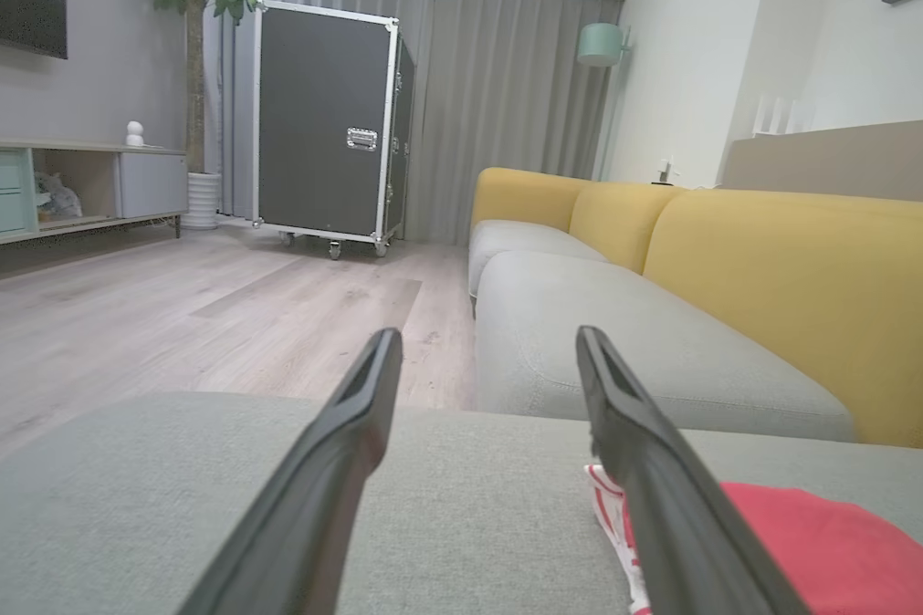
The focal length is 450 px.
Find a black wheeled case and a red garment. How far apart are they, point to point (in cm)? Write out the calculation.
Black wheeled case: at (327, 121), depth ≈ 235.7 cm
Red garment: at (843, 550), depth ≈ 25.9 cm
Gap across the image ≈ 155.1 cm
Depth gap = 235.7 - 25.9 = 209.8 cm
Straight-line distance = sqrt(gap across the image^2 + depth gap^2) = sqrt(155.1^2 + 209.8^2) = 260.9 cm
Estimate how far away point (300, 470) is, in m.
0.07
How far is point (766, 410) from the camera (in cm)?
65.2
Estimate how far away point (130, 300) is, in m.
1.55
